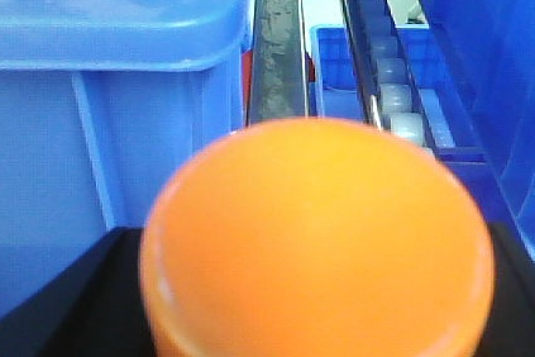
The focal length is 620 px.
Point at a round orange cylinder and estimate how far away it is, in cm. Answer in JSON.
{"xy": [315, 231], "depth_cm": 7.5}
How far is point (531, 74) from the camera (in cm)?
30.7
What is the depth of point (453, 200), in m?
0.082
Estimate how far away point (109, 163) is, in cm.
18.5
